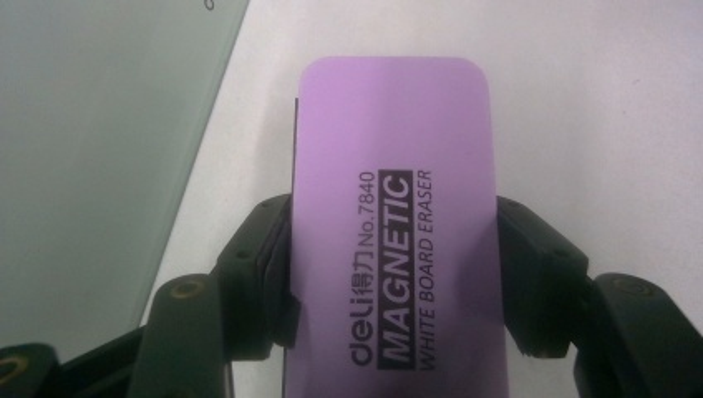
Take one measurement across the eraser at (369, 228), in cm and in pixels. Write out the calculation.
Physical size ≈ 4.4 cm
Edge pixels: (292, 228), (496, 228)
Size in the image = 496 - 292 = 204 px
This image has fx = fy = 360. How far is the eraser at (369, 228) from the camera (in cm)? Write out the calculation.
Distance = focal length × physical size / size in the image = 360 × 4.4 / 204 = 7.8 cm
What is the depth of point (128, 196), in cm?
10.1
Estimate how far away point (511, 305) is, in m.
0.074
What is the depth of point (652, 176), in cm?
11.5
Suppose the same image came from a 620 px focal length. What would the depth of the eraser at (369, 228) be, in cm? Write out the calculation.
Distance = focal length × physical size / size in the image = 620 × 4.4 / 204 = 13.4 cm
